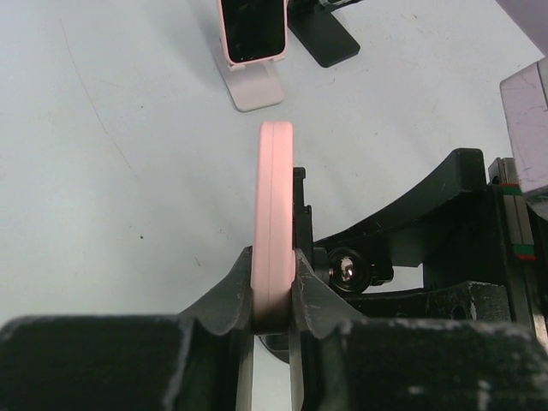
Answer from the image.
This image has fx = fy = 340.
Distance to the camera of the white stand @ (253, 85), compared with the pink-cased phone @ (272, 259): farther.
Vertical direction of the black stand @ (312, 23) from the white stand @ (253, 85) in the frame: up
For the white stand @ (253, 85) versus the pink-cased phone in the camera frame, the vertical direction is up.
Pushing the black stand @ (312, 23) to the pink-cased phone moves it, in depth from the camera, closer
